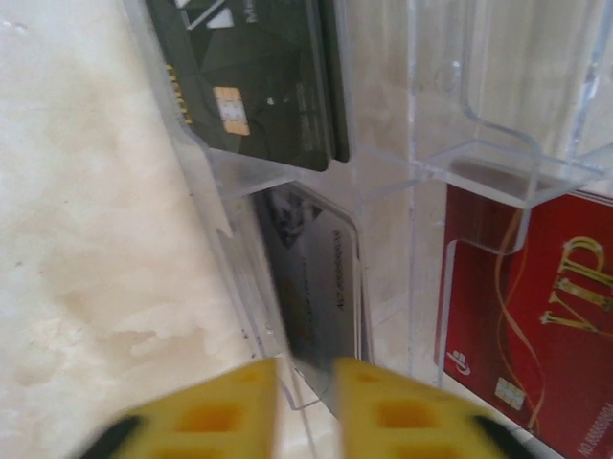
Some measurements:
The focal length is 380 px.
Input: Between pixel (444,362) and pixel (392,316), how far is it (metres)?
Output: Roughly 0.058 metres.
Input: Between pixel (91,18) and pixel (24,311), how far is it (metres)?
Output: Roughly 0.088 metres.
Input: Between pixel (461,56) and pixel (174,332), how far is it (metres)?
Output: Roughly 0.149 metres.
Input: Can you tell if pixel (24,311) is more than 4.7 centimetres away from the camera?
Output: Yes.
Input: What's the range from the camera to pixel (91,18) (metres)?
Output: Roughly 0.089 metres.
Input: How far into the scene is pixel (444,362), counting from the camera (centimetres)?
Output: Roughly 13.9 centimetres.
